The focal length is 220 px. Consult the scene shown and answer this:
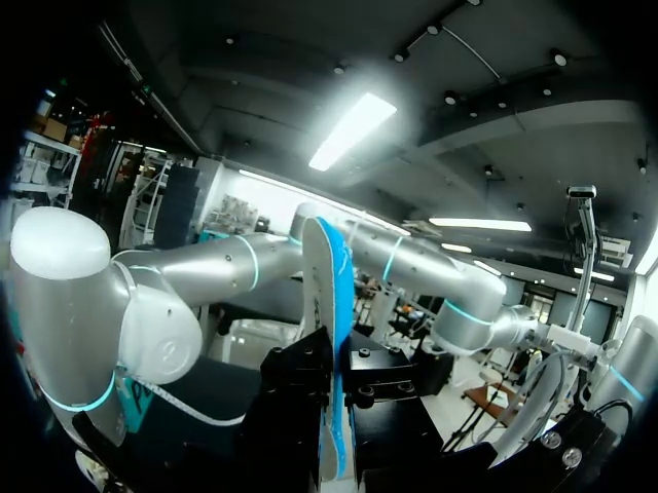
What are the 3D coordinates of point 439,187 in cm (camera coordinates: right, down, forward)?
(218.8, -146.1, 420.0)

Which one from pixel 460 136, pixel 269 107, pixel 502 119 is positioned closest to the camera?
pixel 502 119

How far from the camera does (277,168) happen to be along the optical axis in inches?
226.61

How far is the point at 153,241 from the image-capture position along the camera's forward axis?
4.370 feet

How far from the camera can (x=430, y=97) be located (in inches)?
76.89

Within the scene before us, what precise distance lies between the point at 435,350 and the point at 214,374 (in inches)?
81.36

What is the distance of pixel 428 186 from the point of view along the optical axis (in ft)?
14.437

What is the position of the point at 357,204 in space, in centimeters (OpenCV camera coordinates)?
(54.7, -147.0, 628.9)

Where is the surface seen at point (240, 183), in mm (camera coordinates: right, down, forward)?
(-3079, -2228, 6020)

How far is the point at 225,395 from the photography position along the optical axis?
1.545 ft

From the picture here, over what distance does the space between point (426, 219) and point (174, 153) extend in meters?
7.630

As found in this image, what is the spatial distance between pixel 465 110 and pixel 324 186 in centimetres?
475.8

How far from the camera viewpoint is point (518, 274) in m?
5.530

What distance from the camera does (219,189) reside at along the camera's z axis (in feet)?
19.215

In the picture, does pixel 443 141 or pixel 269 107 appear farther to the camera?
pixel 269 107

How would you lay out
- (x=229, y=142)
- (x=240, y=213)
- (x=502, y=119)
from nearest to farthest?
1. (x=502, y=119)
2. (x=229, y=142)
3. (x=240, y=213)

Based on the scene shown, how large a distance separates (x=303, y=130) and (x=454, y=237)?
214.85 inches

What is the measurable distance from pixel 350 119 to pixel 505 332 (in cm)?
207.6

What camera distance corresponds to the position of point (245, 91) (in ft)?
9.028

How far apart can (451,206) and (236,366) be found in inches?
219.48

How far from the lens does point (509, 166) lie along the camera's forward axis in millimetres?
2472

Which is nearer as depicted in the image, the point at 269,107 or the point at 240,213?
the point at 269,107

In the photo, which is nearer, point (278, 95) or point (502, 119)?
point (502, 119)
